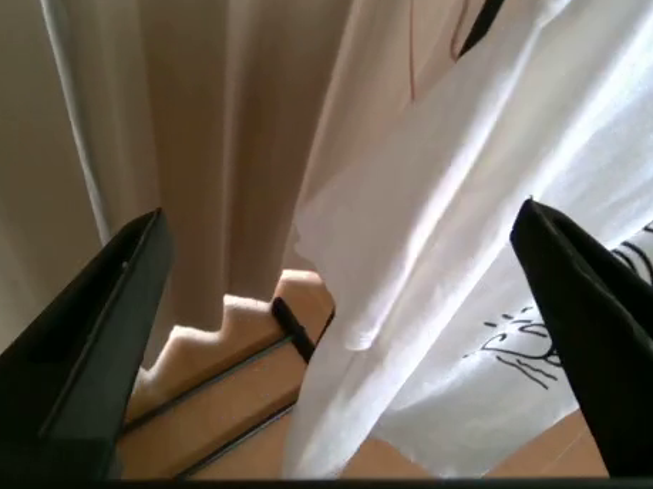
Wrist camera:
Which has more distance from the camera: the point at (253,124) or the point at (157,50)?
Probably the point at (253,124).
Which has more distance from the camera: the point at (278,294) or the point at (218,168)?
Probably the point at (278,294).
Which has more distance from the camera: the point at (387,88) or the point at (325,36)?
Probably the point at (387,88).
